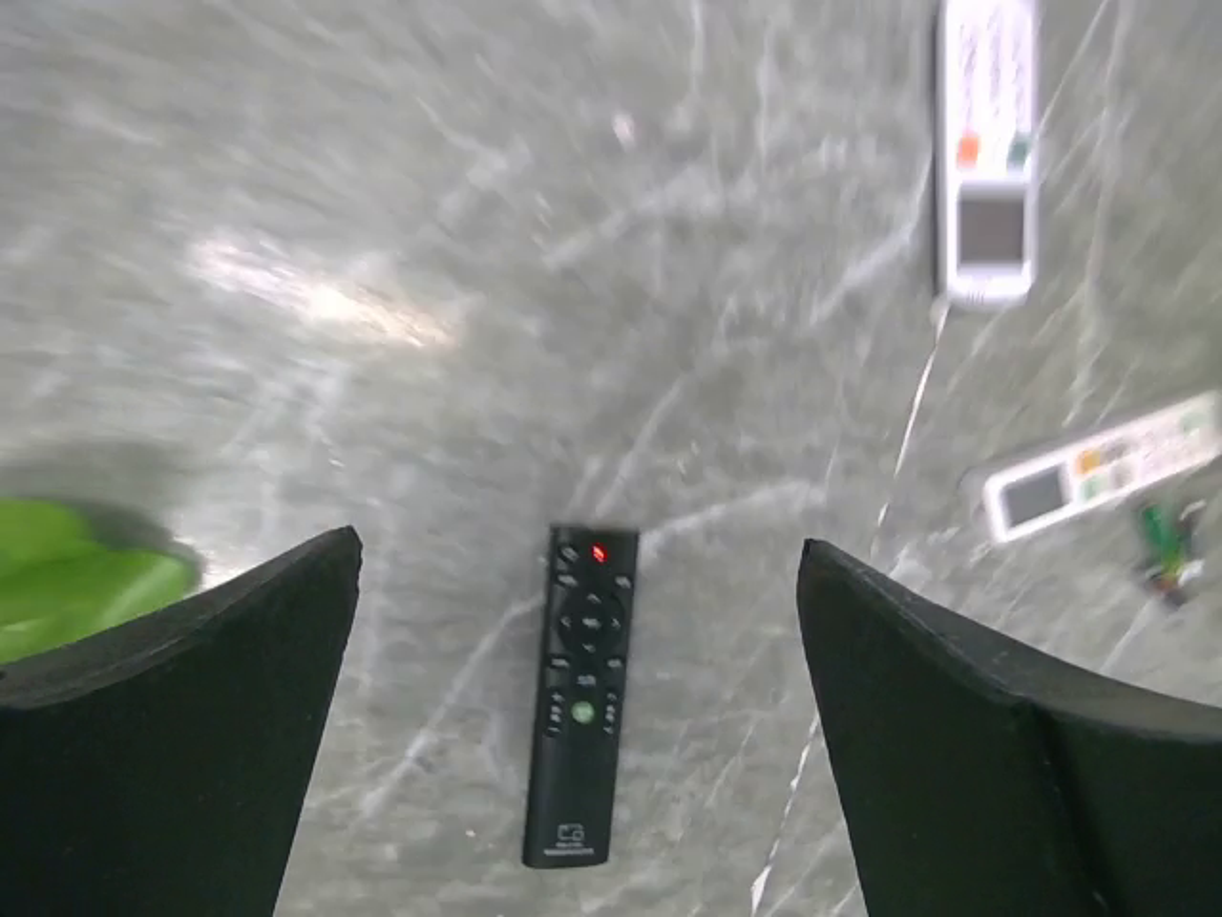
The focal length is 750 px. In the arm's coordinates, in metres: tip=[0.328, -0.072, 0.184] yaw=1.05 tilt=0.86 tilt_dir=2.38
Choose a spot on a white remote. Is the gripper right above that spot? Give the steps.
White remote: at (986, 37)
Going straight down, the gripper lands at: (488, 483)
Error right in the image ≈ 0.221 m
Error up in the image ≈ 0.205 m
Image right, in the arm's axes = (cos(yaw), sin(yaw)) = (cos(1.05), sin(1.05)) = (0.498, 0.867)
Image up, in the arm's axes = (-sin(yaw), cos(yaw)) = (-0.867, 0.498)
Move = error right × image right + error up × image up = 0.221 × (0.498, 0.867) + 0.205 × (-0.867, 0.498) = (-0.068, 0.294) m
New position = tip + move = (0.328, -0.072) + (-0.068, 0.294) = (0.260, 0.222) m
Length of the move = √((-0.068)² + 0.294²) = 0.302 m
Lined up (within 0.02 m)? 0.302 ≥ 0.02, so no
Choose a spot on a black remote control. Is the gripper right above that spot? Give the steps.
Black remote control: at (592, 562)
Going straight down, the gripper lands at: (488, 483)
Error right in the image ≈ 0.043 m
Error up in the image ≈ -0.033 m
Image right, in the arm's axes = (cos(yaw), sin(yaw)) = (cos(1.05), sin(1.05)) = (0.498, 0.867)
Image up, in the arm's axes = (-sin(yaw), cos(yaw)) = (-0.867, 0.498)
Move = error right × image right + error up × image up = 0.043 × (0.498, 0.867) + (-0.033) × (-0.867, 0.498) = (0.050, 0.021) m
New position = tip + move = (0.328, -0.072) + (0.050, 0.021) = (0.378, -0.051) m
Length of the move = √(0.050² + 0.021²) = 0.054 m
Lined up (within 0.02 m)? 0.054 ≥ 0.02, so no
